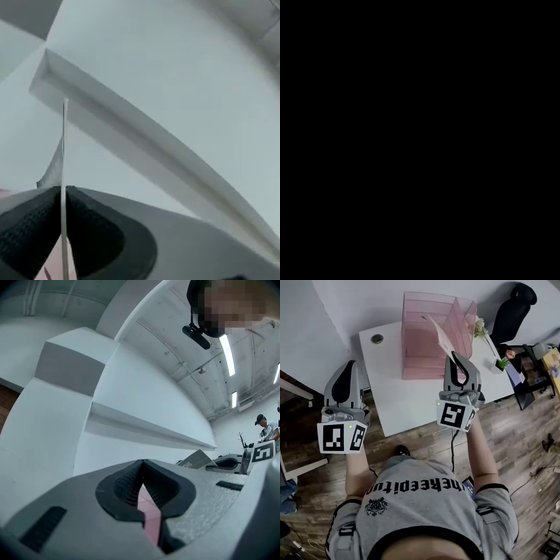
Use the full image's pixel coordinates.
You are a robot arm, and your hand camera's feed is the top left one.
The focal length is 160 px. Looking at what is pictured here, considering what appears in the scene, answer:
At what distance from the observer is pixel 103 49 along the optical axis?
0.60 meters

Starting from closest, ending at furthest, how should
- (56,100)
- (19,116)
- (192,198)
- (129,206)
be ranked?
(129,206)
(19,116)
(56,100)
(192,198)

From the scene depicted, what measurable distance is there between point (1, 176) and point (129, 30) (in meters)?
0.89

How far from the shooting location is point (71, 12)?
478 mm

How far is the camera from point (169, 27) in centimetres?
86.5

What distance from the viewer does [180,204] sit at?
827 mm

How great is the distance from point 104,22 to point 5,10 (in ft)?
1.57

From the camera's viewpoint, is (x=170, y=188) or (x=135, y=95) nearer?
(x=135, y=95)

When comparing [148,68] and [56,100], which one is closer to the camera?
[56,100]

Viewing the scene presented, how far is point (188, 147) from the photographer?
0.69m

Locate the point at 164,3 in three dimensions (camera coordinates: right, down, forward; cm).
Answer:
(26.8, -92.0, 95.8)

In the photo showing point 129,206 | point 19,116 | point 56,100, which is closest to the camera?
point 129,206

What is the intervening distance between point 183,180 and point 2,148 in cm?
84.4

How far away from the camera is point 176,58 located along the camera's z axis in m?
0.80

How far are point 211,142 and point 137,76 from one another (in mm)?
434

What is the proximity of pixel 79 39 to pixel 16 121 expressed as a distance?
0.45 meters

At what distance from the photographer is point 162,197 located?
0.78m

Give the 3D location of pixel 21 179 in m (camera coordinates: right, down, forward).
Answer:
(-0.424, 0.174, 0.492)

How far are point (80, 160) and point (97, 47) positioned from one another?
0.49 metres

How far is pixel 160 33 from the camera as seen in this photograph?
0.81 m

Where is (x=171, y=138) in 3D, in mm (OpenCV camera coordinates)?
(128, -5, 689)

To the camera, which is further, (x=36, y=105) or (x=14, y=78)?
(x=36, y=105)

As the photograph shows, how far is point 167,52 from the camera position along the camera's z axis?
0.79 meters
